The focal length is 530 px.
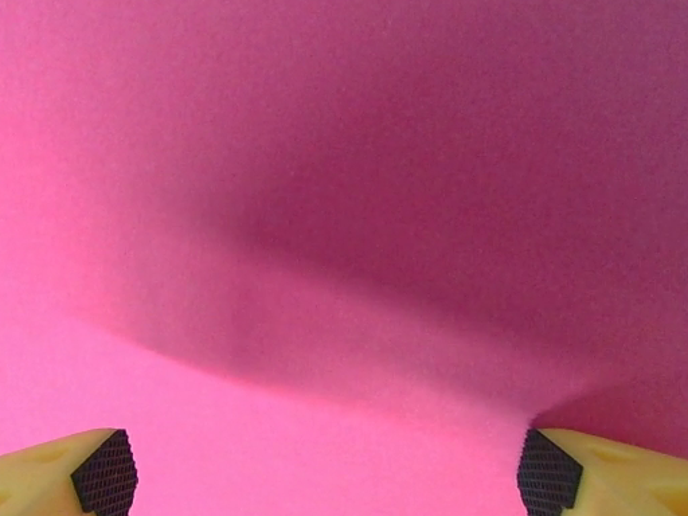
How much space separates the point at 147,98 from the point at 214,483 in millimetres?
82

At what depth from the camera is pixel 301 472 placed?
108mm

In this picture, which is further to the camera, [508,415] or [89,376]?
[89,376]

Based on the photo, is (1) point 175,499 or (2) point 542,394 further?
(1) point 175,499

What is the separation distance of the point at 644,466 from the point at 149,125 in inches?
3.63

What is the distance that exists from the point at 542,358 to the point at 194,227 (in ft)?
0.21

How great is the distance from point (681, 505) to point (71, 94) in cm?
11.3

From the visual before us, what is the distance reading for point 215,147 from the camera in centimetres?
8.7

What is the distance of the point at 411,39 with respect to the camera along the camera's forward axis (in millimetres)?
74

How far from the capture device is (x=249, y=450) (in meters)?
0.11

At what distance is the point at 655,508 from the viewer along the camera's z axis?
65 millimetres

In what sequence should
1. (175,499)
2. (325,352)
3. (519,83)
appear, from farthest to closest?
(175,499) → (325,352) → (519,83)

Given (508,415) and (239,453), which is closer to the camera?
(508,415)

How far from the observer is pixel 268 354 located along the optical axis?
100mm

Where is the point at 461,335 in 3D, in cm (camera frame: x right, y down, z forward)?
(1.9, 1.3, 8.8)

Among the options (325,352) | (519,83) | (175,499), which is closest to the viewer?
(519,83)

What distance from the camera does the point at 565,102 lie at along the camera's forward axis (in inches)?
2.81

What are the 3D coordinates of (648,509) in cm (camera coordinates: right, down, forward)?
(3.7, 3.0, 6.4)

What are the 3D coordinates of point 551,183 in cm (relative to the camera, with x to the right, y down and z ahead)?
(2.9, -1.1, 7.6)

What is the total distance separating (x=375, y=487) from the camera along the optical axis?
0.10 metres

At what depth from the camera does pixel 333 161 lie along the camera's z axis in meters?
0.08

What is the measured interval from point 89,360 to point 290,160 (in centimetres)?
6.6
